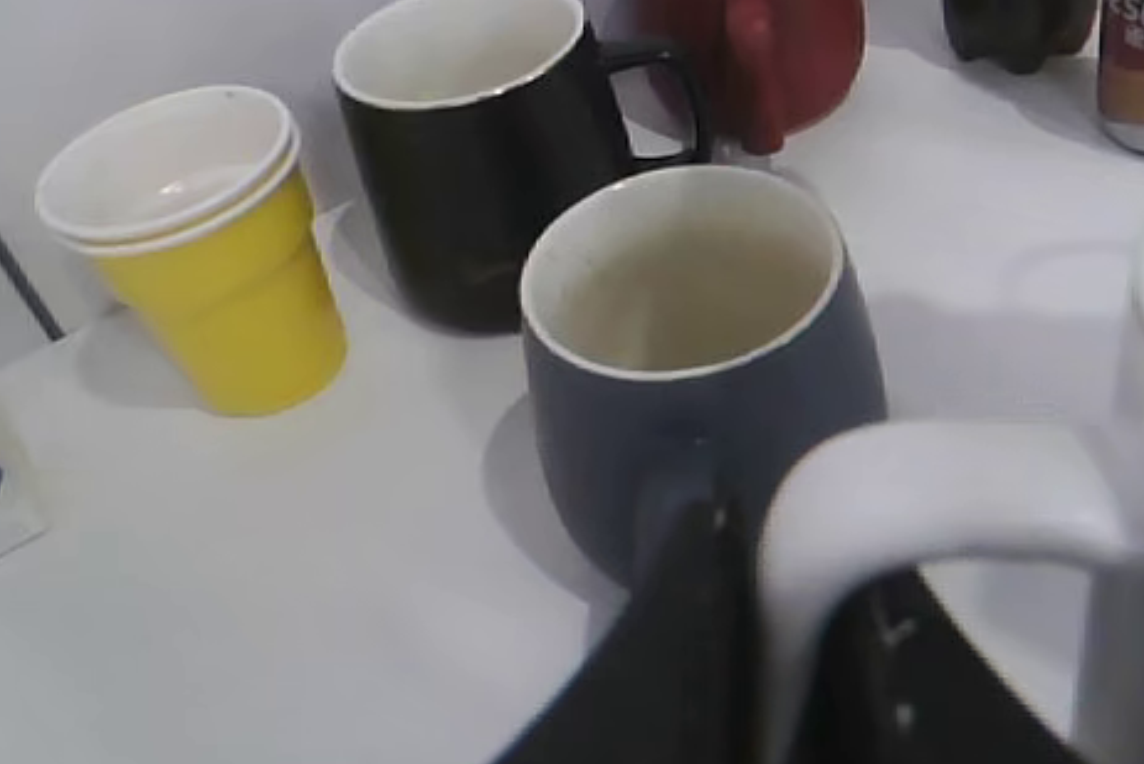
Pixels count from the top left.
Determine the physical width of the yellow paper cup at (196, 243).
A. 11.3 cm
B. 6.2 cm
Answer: B.
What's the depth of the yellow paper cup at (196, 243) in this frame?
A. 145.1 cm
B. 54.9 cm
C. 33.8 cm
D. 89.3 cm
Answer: C.
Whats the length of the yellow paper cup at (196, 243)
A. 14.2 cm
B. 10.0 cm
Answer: B.
